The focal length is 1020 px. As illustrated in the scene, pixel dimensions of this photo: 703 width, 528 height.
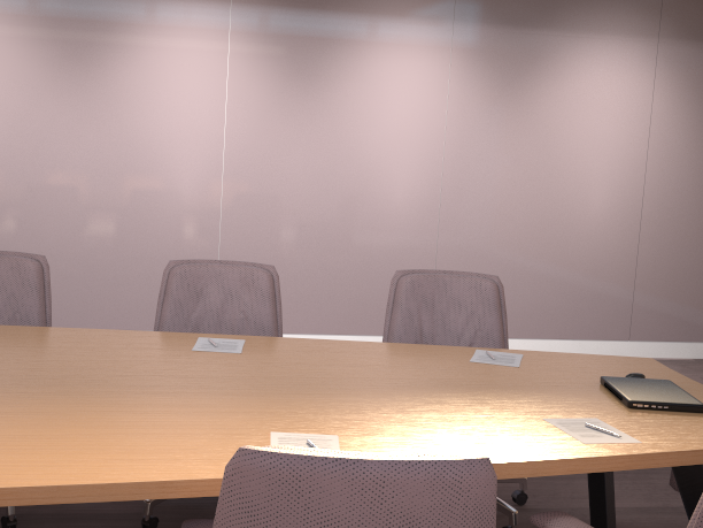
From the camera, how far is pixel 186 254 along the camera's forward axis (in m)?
6.89

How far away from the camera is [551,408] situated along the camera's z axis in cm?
299

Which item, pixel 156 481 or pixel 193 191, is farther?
pixel 193 191

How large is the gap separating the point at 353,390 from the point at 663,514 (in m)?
2.00

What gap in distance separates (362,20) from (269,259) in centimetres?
175

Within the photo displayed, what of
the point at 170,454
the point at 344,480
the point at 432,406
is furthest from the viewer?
the point at 432,406

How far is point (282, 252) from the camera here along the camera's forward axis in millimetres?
7045

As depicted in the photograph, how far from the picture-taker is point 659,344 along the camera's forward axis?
784 cm

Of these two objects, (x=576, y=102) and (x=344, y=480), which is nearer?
(x=344, y=480)

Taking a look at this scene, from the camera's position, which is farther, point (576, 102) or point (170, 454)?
point (576, 102)

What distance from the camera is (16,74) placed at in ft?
21.2

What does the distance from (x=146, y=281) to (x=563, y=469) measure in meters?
4.75

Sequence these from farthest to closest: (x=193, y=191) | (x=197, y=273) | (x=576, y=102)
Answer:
(x=576, y=102) → (x=193, y=191) → (x=197, y=273)

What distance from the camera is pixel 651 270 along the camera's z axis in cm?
773

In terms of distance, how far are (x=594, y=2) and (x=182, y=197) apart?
10.6ft

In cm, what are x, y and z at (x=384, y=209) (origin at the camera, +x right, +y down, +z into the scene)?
(23, -38, 718)

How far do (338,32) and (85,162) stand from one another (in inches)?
75.6

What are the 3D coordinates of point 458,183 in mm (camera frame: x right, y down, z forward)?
(758, -571, 7286)

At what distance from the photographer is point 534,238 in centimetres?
748

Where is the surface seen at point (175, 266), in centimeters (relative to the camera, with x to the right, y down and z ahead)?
(-74, 1, 423)

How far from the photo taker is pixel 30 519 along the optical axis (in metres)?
3.79

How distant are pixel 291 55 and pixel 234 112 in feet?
1.77

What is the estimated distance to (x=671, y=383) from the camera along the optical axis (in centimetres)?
332
